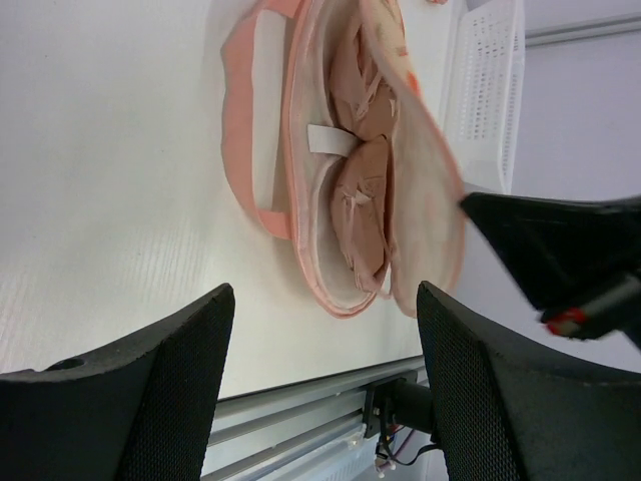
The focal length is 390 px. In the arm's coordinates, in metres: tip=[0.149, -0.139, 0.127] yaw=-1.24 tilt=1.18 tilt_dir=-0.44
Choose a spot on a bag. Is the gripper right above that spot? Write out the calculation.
Bag: pixel (314, 134)
Spot straight below the gripper: (128, 260)
Gap right in the picture ~ 0.158 m
Gap up in the picture ~ 0.080 m
Picture right, in the arm's axes = (cos(yaw), sin(yaw)) = (cos(-1.24), sin(-1.24)) = (0.325, -0.946)
Picture up, in the arm's axes = (-sin(yaw), cos(yaw)) = (0.946, 0.325)
Move = gap right * picture right + gap up * picture up = 0.158 * (0.325, -0.946) + 0.080 * (0.946, 0.325) = (0.127, -0.123) m
Goal = tip + move = (0.149, -0.139) + (0.127, -0.123) = (0.276, -0.262) m
Distance to move = sqrt(0.127**2 + (-0.123)**2) = 0.177 m
Lined up (within 0.02 m)? 0.177 >= 0.02, so no
